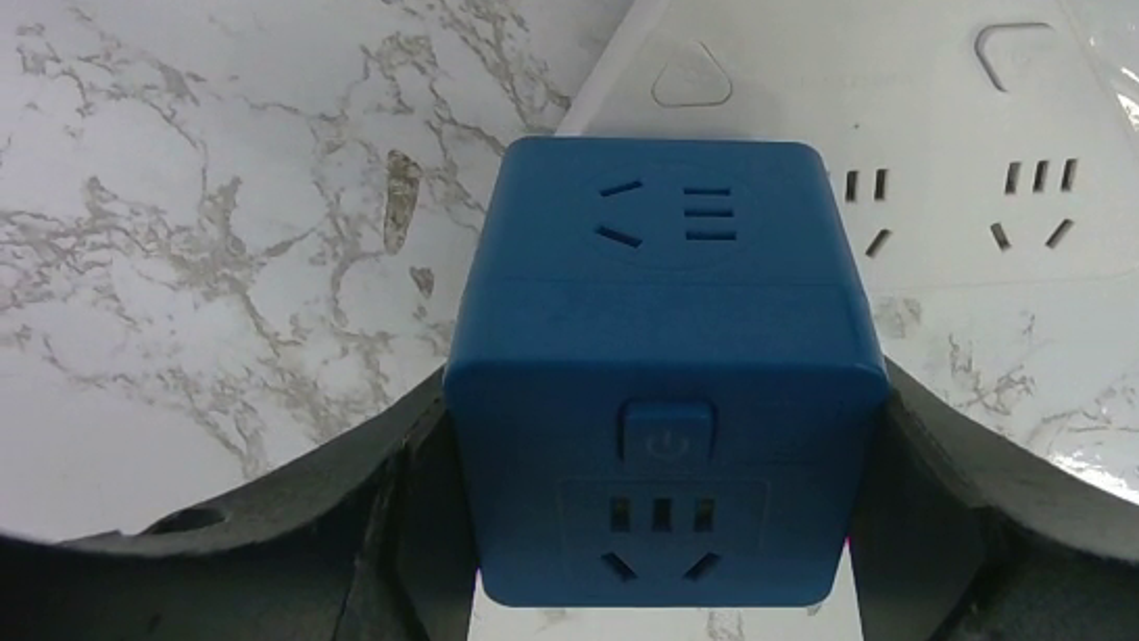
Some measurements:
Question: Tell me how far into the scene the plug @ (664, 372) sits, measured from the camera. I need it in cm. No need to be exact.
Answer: The camera is 10 cm from the plug @ (664, 372).

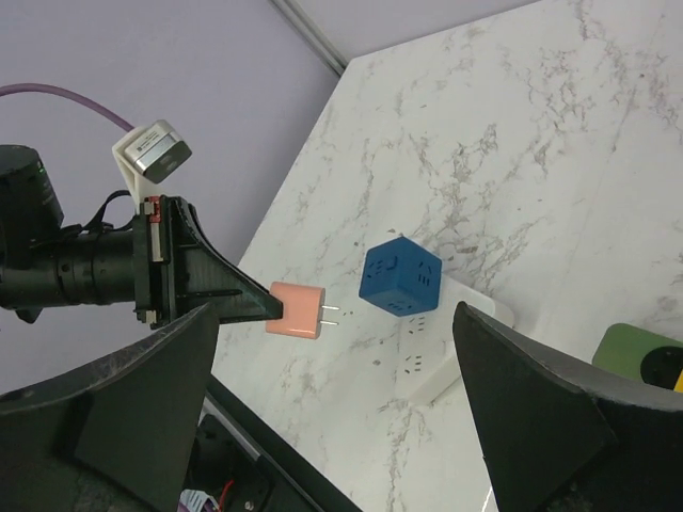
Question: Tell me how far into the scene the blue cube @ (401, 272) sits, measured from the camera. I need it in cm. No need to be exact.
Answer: The camera is 41 cm from the blue cube @ (401, 272).

